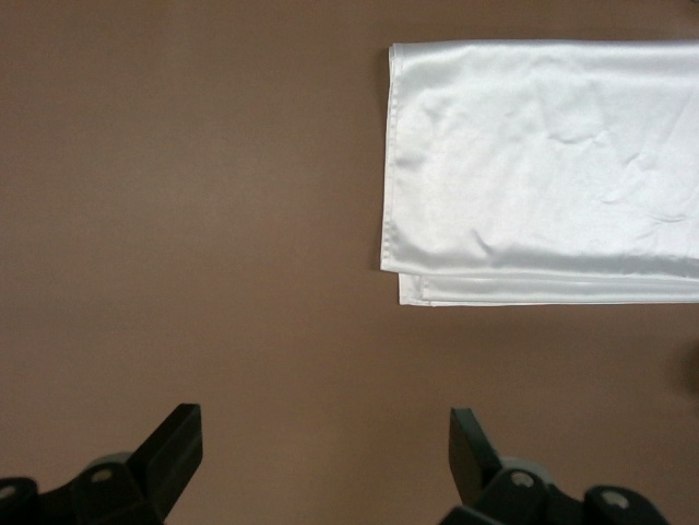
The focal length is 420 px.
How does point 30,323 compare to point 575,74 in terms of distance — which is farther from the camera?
point 30,323

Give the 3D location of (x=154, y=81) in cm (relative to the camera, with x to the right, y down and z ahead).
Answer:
(-27.5, -25.7, 58.2)

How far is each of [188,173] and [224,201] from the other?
6.4cm

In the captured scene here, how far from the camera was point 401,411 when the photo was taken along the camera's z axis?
2.066 feet

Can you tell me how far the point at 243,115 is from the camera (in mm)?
586

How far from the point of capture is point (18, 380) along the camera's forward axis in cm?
62.6

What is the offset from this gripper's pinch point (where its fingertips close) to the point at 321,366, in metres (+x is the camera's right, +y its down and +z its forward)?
(-0.036, 0.084, 0.459)

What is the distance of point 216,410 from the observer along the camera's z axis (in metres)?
0.63

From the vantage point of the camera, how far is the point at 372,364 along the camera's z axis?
622mm

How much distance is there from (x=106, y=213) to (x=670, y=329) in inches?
32.80

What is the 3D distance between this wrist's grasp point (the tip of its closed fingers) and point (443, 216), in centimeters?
47.1

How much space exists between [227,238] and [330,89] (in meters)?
0.25

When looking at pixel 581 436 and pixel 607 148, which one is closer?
pixel 607 148

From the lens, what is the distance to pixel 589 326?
0.61 meters

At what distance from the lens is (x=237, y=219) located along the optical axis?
601 mm

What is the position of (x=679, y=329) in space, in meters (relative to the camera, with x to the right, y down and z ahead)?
(0.478, 0.091, 0.613)

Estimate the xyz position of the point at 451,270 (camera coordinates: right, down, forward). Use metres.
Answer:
(0.139, 0.005, 0.597)

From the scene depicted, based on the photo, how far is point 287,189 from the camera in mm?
597

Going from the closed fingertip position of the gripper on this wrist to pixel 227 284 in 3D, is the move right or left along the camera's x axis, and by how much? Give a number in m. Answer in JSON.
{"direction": "left", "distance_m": 0.170}

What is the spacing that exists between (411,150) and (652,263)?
37.8cm

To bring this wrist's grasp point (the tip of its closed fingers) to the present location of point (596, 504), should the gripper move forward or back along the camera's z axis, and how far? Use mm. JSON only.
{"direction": "back", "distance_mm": 69}

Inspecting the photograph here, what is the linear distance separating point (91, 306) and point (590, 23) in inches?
31.74

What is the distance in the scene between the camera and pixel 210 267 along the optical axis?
608mm

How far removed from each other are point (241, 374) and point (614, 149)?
0.62m
